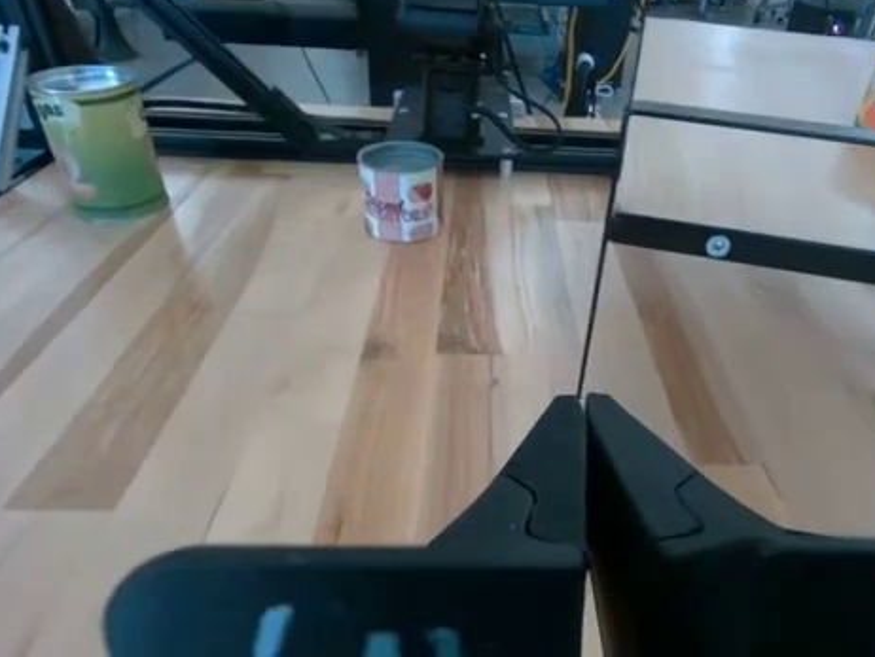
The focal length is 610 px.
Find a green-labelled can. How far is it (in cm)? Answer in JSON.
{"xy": [84, 95], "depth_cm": 42.1}
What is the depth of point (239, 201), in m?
0.516
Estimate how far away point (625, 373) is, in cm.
36.3
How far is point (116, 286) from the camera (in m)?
0.401
